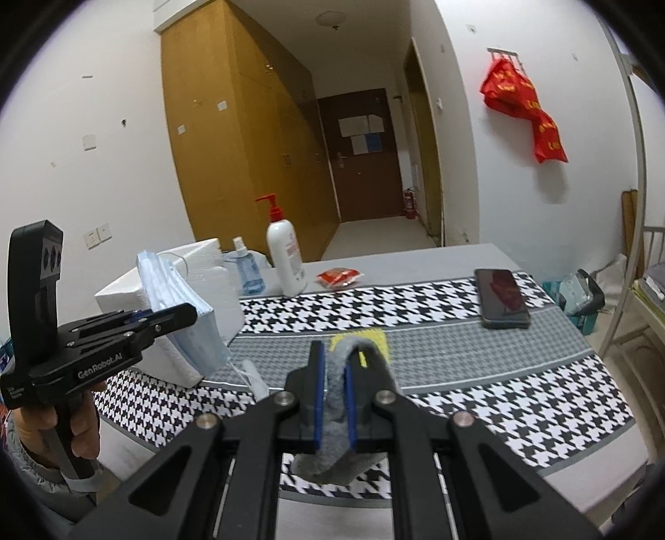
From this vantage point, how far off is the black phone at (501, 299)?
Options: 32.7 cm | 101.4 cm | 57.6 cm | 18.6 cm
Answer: 32.7 cm
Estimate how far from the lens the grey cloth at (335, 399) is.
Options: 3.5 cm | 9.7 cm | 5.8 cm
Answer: 9.7 cm
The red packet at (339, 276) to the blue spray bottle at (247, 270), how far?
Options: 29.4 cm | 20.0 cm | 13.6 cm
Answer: 20.0 cm
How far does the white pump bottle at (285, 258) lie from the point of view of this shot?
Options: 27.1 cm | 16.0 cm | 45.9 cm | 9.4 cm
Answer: 45.9 cm
